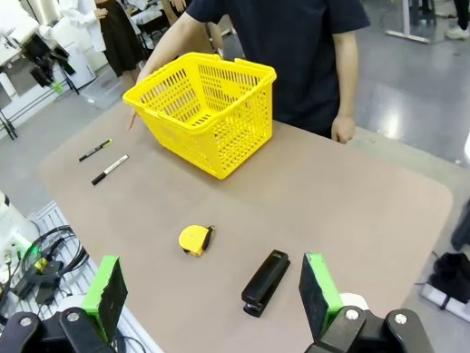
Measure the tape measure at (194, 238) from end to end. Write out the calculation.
Physical size ≈ 5.9 cm
Opposite edges: (189, 253), (199, 226)
Apparent size = √((199 − 189)² + (253 − 226)²) = 29 px
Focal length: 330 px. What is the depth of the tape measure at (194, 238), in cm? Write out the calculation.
Distance from the camera = focal length × physical size ÷ apparent size = 330 × 5.9 ÷ 29 = 67.1 cm
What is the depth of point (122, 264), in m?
0.678
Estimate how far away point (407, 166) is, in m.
1.752
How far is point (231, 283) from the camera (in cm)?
57.4
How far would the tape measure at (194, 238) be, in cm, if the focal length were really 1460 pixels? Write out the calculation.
Distance from the camera = focal length × physical size ÷ apparent size = 1460 × 5.9 ÷ 29 = 297.0 cm
